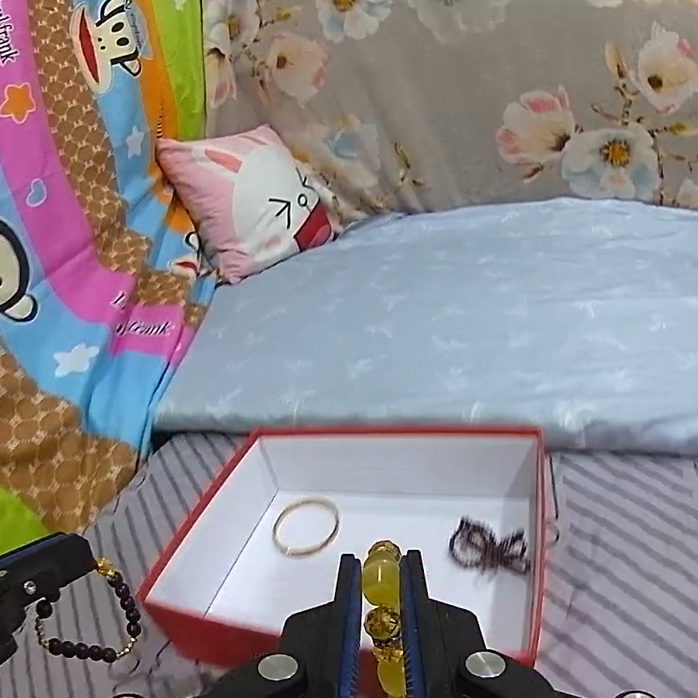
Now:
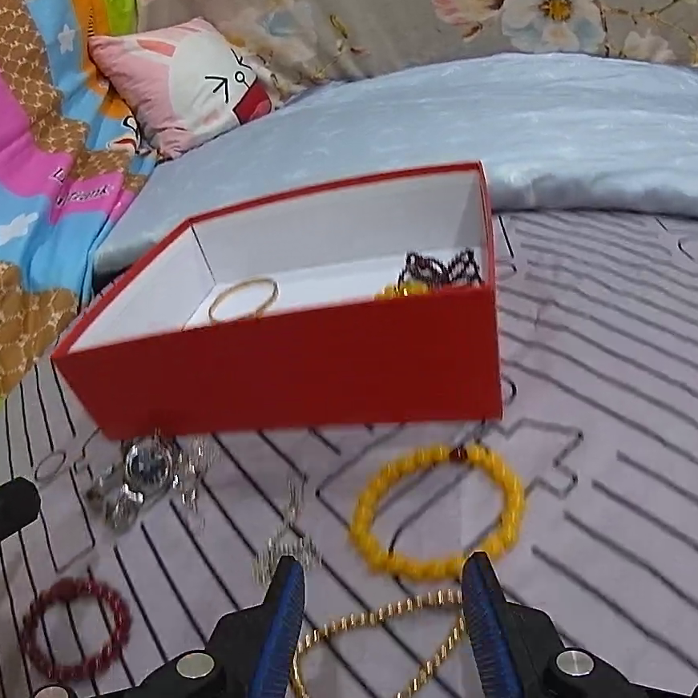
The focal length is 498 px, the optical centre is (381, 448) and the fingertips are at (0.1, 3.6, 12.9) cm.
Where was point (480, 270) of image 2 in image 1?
[527, 550]
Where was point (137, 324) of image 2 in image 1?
[208, 558]
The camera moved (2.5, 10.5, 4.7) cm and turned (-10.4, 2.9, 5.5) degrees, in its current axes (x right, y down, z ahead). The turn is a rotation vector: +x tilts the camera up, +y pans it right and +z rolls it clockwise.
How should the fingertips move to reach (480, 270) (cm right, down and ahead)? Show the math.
In image 1: (527, 550)
Lens distortion: too large to triangulate
Estimated depth ≈ 29.8 cm
Right of the camera ≈ 6.3 cm
Down from the camera ≈ -11.3 cm
From the fingertips = (right, down, depth) − fingertips = (6.3, -11.3, 29.8) − (0.1, 3.6, 12.9) = (6.2, -14.9, 16.9) cm
Between the fingers? no
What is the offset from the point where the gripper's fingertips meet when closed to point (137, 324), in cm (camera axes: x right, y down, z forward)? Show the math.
In image 1: (208, 558)
Lens distortion: too large to triangulate
Estimated depth ≈ 29.3 cm
Right of the camera ≈ -16.1 cm
Down from the camera ≈ -8.2 cm
From the fingertips = (right, down, depth) − fingertips = (-16.1, -8.2, 29.3) − (0.1, 3.6, 12.9) = (-16.2, -11.8, 16.4) cm
Between the fingers? no
